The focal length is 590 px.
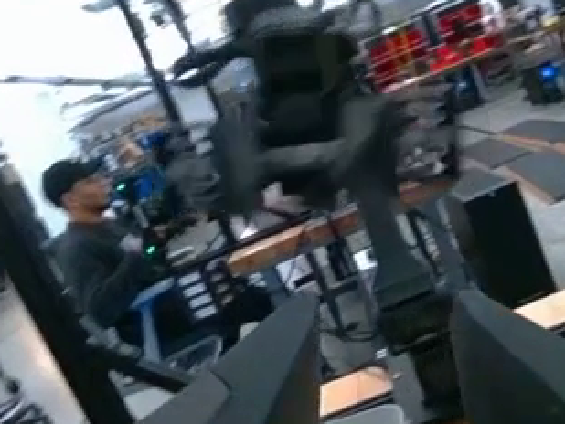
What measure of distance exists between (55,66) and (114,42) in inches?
17.96

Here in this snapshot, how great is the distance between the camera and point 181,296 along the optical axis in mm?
2085

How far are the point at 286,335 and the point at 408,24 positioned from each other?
565.1 centimetres

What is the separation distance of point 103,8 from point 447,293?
176.99 inches

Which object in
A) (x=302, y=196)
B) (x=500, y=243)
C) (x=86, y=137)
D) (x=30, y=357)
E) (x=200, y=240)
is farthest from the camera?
(x=86, y=137)

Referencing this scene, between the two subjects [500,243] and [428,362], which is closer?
[428,362]

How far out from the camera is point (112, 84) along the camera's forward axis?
4.629 m

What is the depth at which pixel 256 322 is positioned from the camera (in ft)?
6.815

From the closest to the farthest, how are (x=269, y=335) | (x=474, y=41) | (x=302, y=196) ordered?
1. (x=269, y=335)
2. (x=302, y=196)
3. (x=474, y=41)

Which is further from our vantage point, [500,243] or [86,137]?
[86,137]

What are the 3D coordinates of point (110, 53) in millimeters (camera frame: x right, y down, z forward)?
(-1286, -1200, 4616)

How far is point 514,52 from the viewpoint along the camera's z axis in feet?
17.756

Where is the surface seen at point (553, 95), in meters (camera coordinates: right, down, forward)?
(2.662, -1.144, 5.571)

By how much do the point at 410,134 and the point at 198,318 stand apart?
181.7 cm

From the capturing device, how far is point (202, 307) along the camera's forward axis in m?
2.085

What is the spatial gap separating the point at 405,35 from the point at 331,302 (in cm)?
347.9

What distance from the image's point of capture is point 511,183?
94.58 inches

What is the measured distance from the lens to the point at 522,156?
4917mm

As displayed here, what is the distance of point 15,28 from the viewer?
4327 millimetres

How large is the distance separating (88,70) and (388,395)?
4.378 metres

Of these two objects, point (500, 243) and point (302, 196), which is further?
point (500, 243)

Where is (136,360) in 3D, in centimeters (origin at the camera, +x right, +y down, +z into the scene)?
(-15.7, 16.2, 66.1)

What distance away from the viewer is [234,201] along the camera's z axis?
1.189 feet
